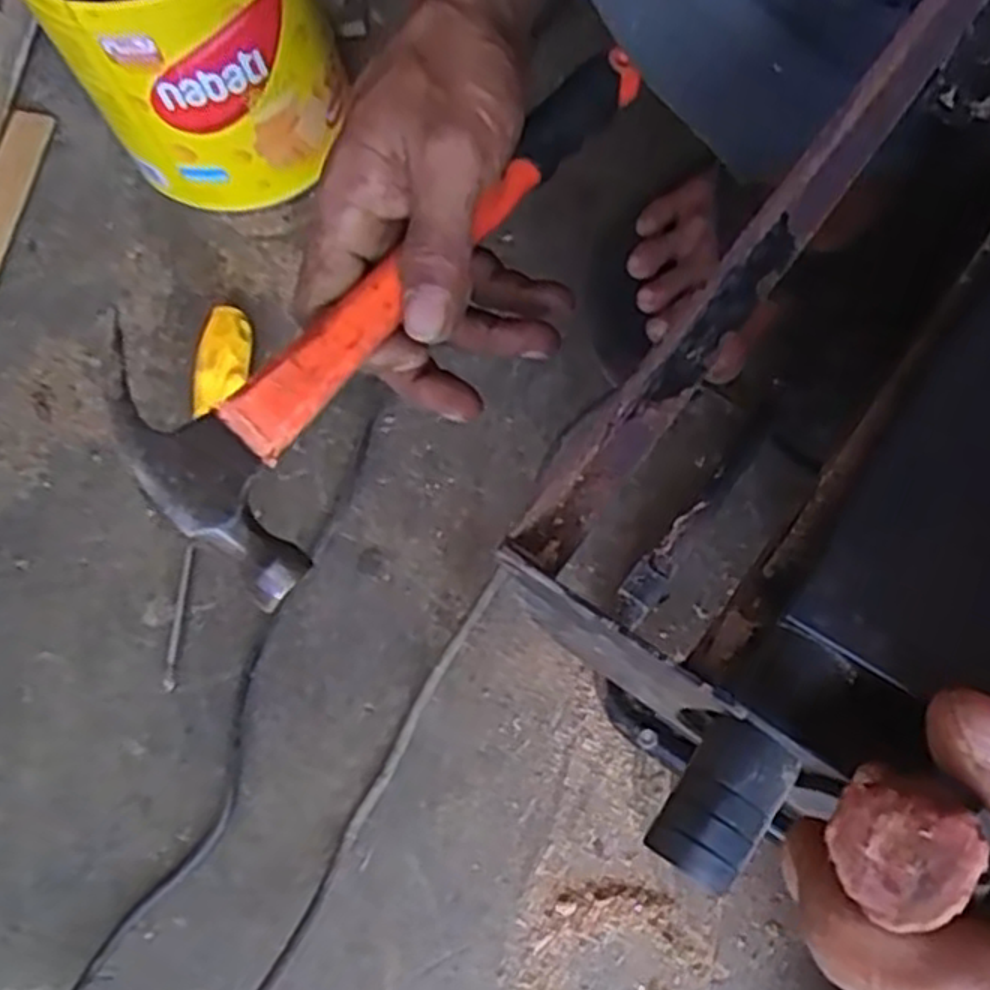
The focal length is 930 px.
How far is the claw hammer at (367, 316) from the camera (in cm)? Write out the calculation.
Opposite edges: (625, 54), (253, 593)
Physical size parallel to the image plane: about 23.7 cm
Size in pixels = sqrt((625 - 253)^2 + (593 - 54)^2) = 655 px
Depth = focal length * physical size / size in pixels = 930 * 23.7 / 655 = 33.7 cm
